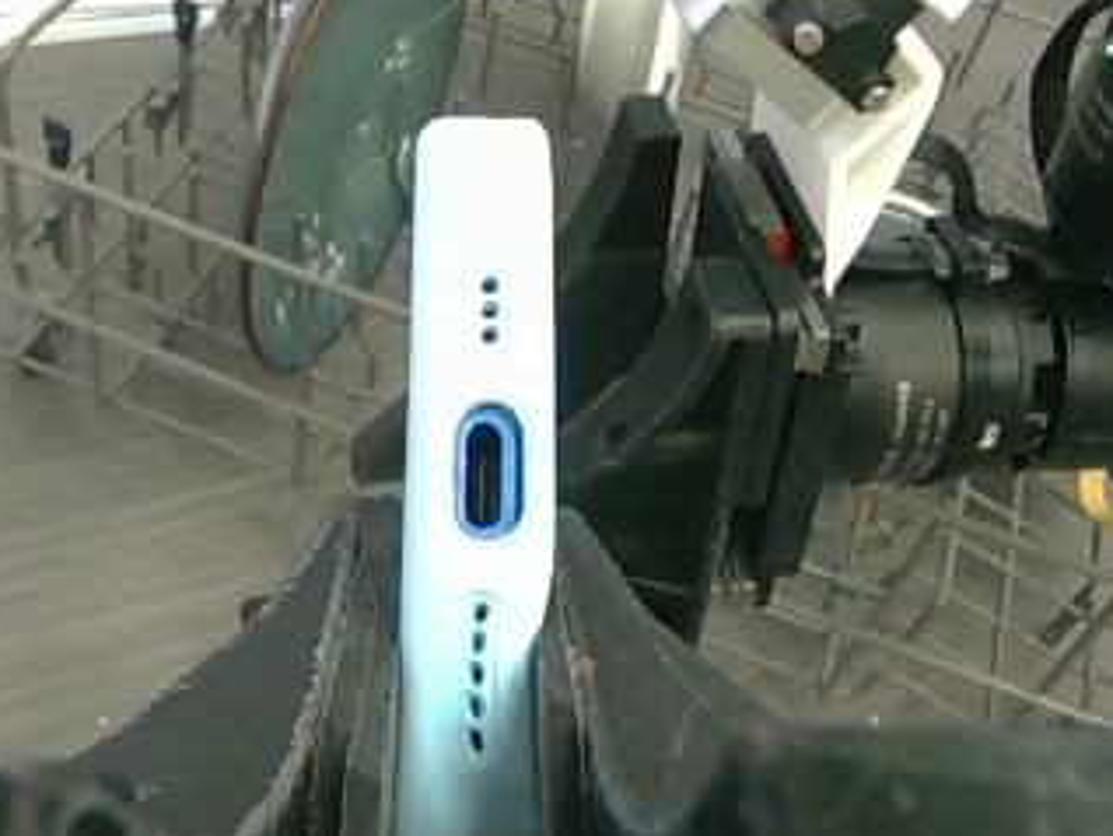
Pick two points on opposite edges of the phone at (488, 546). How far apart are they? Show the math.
True size ≈ 1.2 cm
Edges: (405, 544), (555, 548)
Size in pixels = √((555 − 405)² + (548 − 544)²) = 150 px
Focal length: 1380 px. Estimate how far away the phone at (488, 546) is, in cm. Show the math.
Depth = focal length × true size / size in pixels = 1380 × 1.2 / 150 = 11.0 cm
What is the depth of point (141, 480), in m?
0.581
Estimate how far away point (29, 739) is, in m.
0.499
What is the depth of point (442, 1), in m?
0.603
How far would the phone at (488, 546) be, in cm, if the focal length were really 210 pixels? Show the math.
Depth = focal length × true size / size in pixels = 210 × 1.2 / 150 = 1.7 cm
